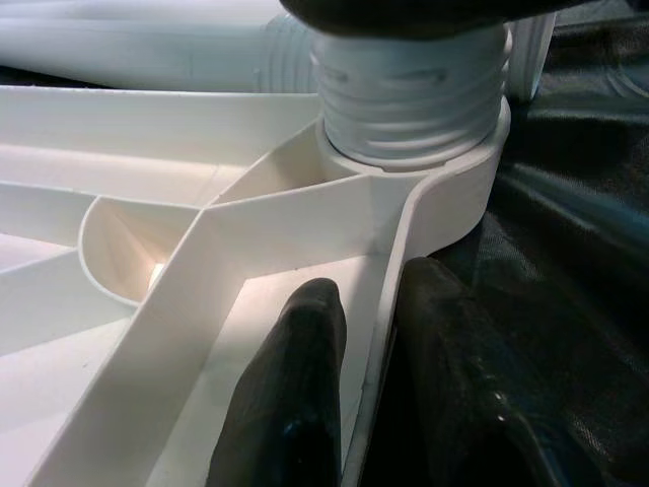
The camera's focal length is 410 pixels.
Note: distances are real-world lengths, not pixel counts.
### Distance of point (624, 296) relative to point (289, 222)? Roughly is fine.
Estimated: 0.09 m.

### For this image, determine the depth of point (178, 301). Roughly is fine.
Roughly 0.12 m from the viewpoint.

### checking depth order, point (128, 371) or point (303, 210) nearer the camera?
Pretty sure it's point (128, 371).

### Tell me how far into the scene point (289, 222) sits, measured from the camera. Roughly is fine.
0.13 m from the camera.

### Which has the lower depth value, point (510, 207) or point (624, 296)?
Point (624, 296) is the nearer one.

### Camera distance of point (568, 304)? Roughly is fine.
I'd say 0.11 m.

